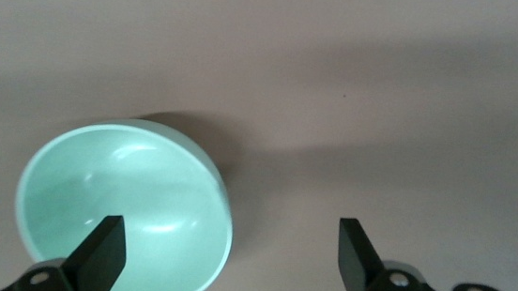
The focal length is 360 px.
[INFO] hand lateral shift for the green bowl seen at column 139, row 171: Left: 79 millimeters.
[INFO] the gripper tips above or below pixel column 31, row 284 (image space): Above.
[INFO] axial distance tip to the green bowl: 109 millimeters.
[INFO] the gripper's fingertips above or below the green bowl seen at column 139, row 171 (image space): Below.
